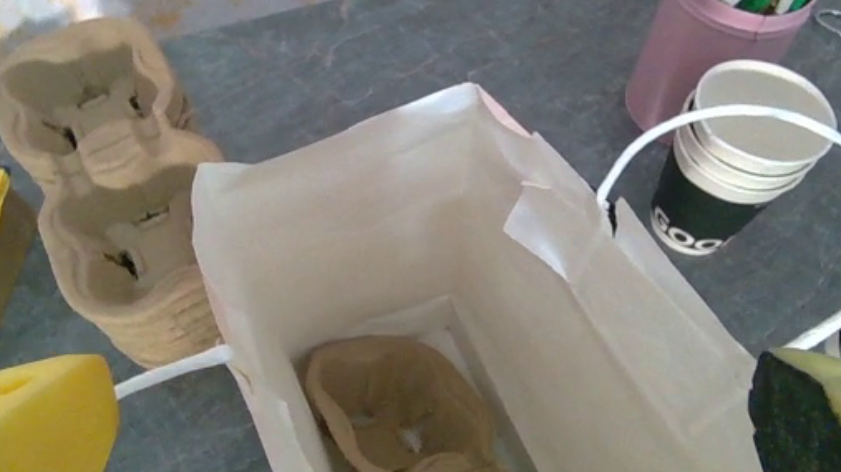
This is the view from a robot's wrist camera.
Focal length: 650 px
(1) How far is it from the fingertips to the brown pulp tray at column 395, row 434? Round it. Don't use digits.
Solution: Fourteen inches.
